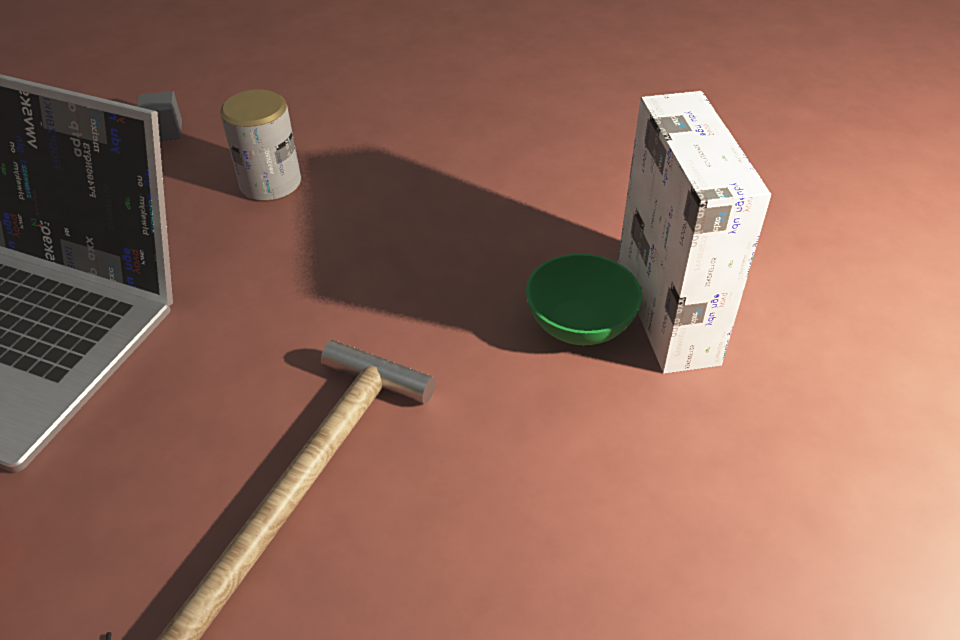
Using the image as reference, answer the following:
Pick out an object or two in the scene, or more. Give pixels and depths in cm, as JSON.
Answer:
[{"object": "cube", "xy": [165, 113], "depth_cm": 108.1}, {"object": "can", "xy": [261, 144], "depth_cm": 95.6}]

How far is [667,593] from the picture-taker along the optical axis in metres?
0.663

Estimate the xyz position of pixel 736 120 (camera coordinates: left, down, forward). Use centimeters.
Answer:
(-33.8, -26.3, 112.9)

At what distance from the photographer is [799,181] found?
1.033 metres

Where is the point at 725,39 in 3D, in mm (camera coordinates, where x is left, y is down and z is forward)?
(-368, -421, 1284)

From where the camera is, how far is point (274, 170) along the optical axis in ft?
3.232

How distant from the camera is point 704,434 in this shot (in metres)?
0.770

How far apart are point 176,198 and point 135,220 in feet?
0.613

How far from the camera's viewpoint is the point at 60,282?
90.2 centimetres

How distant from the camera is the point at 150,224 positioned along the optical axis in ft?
2.747

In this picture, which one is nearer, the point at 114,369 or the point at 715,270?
the point at 715,270

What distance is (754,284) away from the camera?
907mm

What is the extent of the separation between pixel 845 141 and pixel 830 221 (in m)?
0.174

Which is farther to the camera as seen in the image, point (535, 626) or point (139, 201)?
point (139, 201)

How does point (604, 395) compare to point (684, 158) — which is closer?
point (684, 158)

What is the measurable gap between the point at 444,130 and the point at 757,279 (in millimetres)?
449

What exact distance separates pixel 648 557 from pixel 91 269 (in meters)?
0.629

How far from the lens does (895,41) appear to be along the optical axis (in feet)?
4.181
